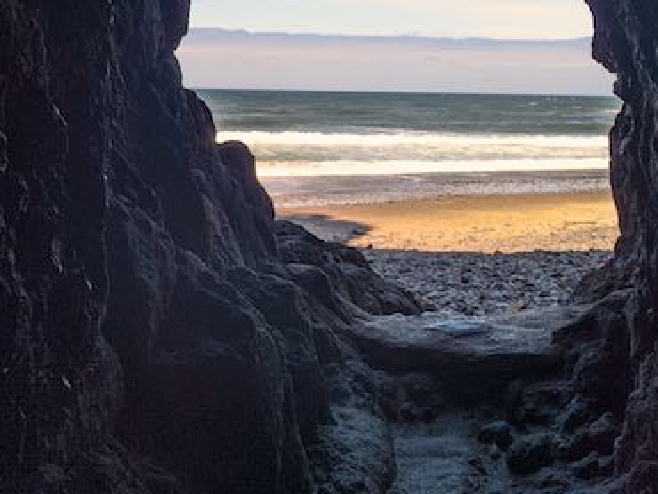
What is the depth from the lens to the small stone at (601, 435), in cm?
705.9
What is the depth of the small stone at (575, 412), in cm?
754.3
